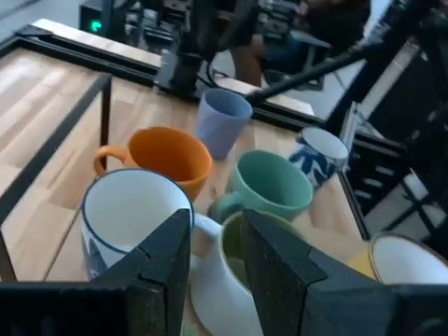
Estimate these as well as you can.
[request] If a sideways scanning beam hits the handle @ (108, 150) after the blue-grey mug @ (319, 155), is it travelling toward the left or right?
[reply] Left.
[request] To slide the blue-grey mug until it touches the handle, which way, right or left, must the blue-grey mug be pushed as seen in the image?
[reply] Left.
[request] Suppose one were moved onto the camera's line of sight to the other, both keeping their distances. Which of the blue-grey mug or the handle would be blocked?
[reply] The blue-grey mug.
